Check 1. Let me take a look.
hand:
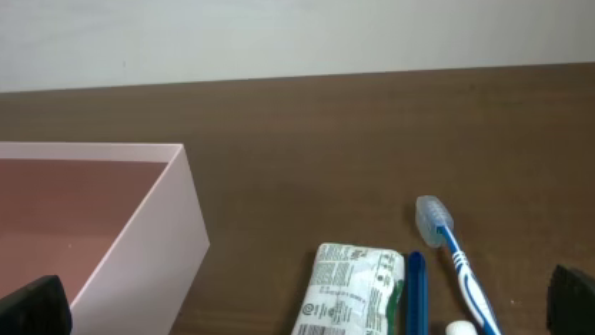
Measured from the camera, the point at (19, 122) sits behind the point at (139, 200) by 9.5 inches.
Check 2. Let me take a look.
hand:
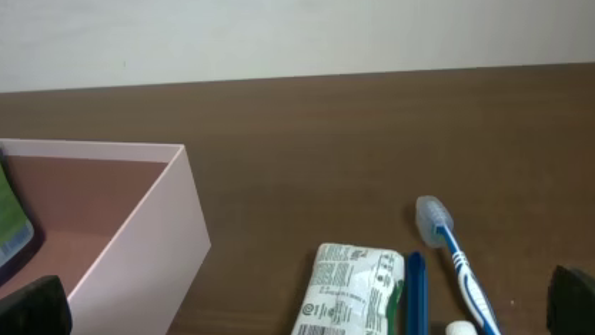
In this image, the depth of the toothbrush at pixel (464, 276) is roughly 11.6 inches.
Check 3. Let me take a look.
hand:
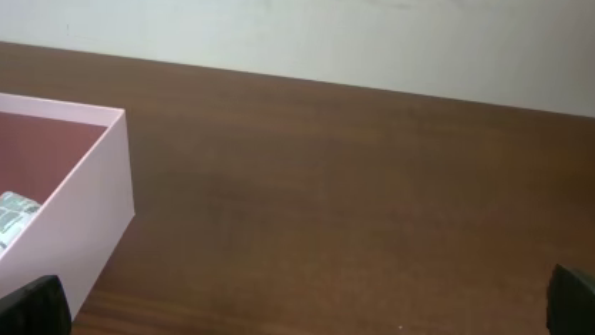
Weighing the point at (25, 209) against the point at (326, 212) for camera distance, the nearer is the point at (25, 209).
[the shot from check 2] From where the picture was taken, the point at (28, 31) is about 24.8 inches away.
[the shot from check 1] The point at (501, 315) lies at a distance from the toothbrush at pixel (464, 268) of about 1.3 inches.
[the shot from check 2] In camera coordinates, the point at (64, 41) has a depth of 24.9 inches.
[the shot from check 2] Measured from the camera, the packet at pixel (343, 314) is 10.3 inches away.
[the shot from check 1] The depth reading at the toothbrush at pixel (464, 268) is 11.7 inches.
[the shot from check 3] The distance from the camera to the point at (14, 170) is 13.6 inches.
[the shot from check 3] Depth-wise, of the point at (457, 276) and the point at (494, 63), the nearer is the point at (457, 276).
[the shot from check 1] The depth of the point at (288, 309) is 12.1 inches.
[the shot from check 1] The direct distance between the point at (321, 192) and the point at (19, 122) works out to 17.2 inches.
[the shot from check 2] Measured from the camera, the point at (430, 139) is 18.2 inches away.
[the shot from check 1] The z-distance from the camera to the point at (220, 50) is 24.3 inches.
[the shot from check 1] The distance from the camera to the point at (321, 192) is 16.0 inches.
